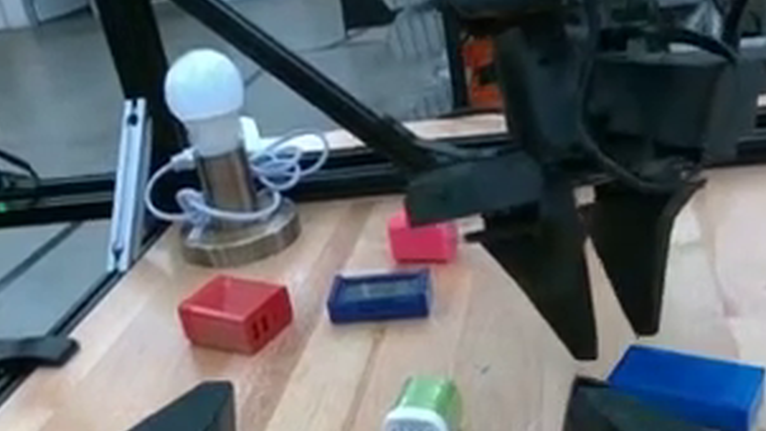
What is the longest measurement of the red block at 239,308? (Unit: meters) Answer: Roughly 0.068 meters at its longest.
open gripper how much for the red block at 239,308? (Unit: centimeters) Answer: Looks like 4.6 centimeters.
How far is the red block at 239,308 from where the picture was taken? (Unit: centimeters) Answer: The camera is 50.1 centimeters from the red block at 239,308.
